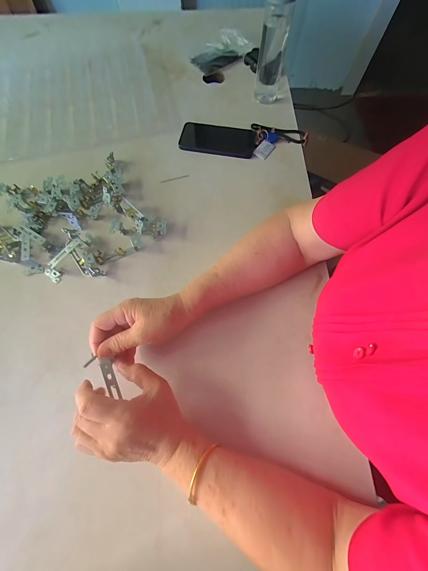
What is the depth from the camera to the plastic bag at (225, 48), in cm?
64.2
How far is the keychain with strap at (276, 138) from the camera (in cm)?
52.9
